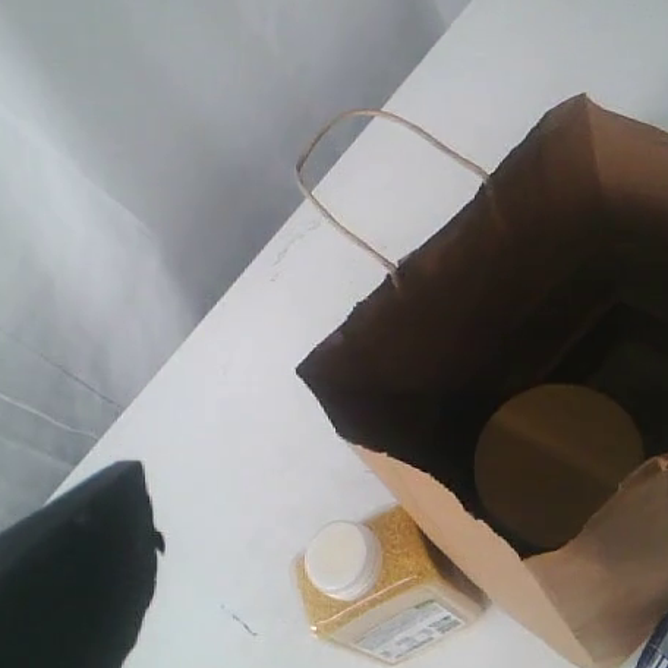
**How far left or right of the fingertips is the jar, in centimeters? A rough figure will do. Reply in plain English.**
For the jar: 7cm right.

**Please estimate how far the jar lies ahead of the gripper tips along its pointing axis. Give it in centimeters. A rough figure will do. Reply in plain English.**
Roughly 24cm ahead of the tips.

